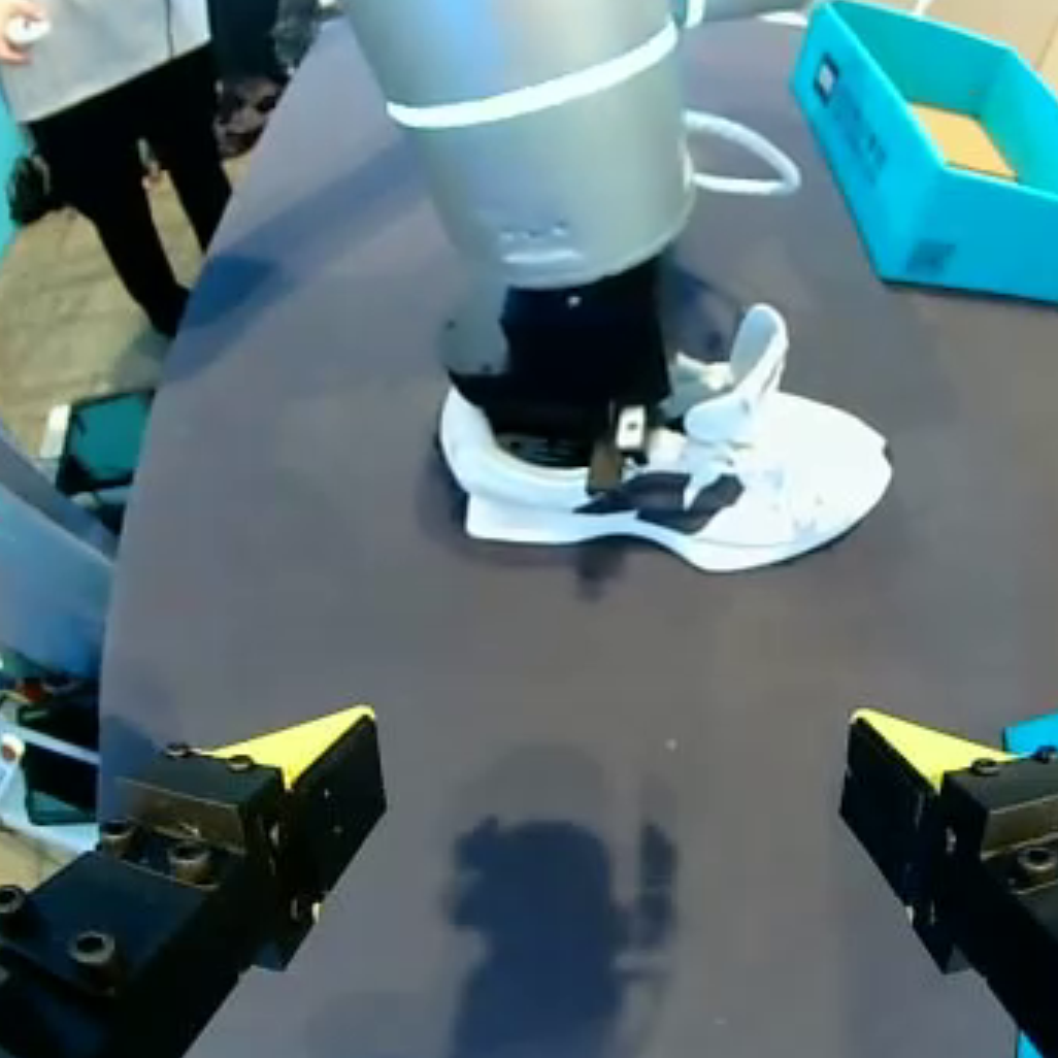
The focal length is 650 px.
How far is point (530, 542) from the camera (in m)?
0.422
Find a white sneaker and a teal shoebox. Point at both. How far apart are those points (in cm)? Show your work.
White sneaker: pixel (768, 474), depth ≈ 38.3 cm
Teal shoebox: pixel (1050, 233), depth ≈ 48.3 cm
Difference across the image ≈ 39.3 cm
Depth difference = 48.3 − 38.3 = 10.0 cm
Total distance = √(difference across the image² + depth difference²) = √(39.3² + 10.0²) = 40.6 cm
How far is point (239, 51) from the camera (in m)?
1.601
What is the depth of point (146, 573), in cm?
38.4
